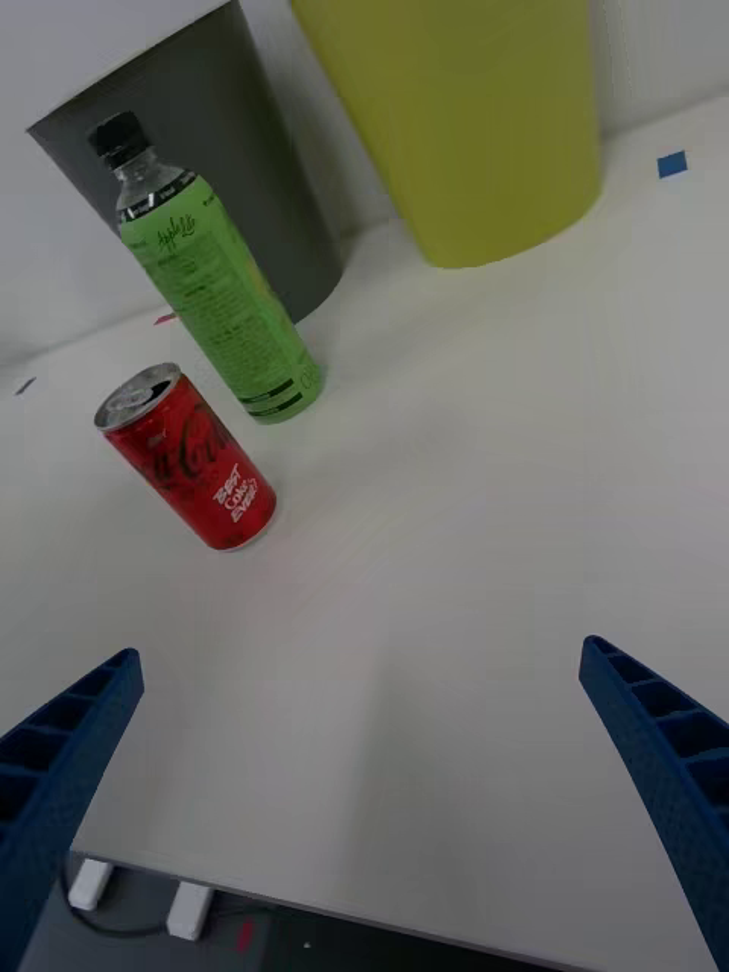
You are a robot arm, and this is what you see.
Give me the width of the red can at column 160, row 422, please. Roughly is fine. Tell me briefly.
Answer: Somewhere near 5 cm.
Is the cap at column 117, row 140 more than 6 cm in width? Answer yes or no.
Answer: No.
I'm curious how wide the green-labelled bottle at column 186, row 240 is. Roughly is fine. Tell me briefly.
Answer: 6 cm, roughly.
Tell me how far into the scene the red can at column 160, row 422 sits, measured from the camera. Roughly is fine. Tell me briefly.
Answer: 30 cm or so.
